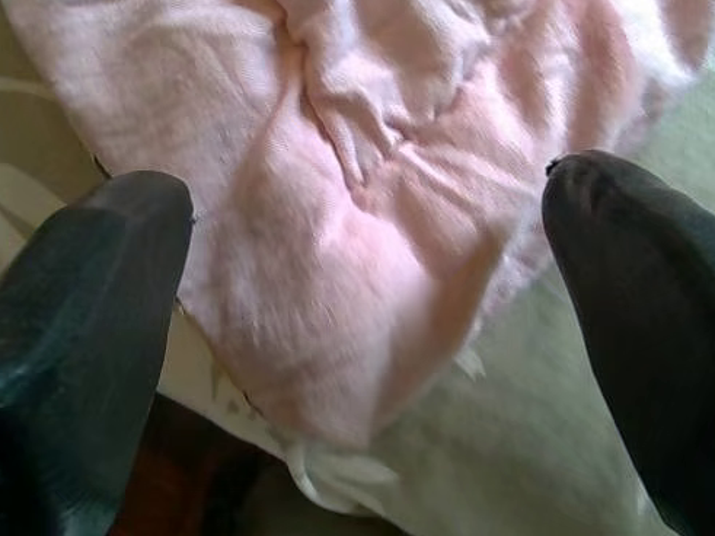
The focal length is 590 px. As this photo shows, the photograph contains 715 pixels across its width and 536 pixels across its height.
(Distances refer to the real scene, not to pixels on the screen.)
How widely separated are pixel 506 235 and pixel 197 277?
2.57 inches

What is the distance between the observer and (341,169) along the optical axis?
0.383 feet

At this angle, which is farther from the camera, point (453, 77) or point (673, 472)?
point (453, 77)

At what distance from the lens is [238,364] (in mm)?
123

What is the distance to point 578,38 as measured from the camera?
123 mm

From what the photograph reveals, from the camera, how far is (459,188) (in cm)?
12.1

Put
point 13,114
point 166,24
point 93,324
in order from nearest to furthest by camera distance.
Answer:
point 93,324 → point 166,24 → point 13,114

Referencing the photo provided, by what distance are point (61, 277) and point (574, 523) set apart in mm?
146

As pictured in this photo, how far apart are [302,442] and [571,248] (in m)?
0.101

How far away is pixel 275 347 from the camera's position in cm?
11.9

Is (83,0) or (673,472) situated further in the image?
(83,0)

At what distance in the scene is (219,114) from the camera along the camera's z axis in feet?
0.377

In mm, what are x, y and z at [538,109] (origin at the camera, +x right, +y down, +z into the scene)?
(38, -34, 123)

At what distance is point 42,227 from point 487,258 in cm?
8.3

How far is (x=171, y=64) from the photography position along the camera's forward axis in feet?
0.375

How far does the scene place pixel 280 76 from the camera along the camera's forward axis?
0.115m

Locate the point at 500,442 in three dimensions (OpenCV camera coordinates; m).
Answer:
(0.036, 0.044, 0.151)
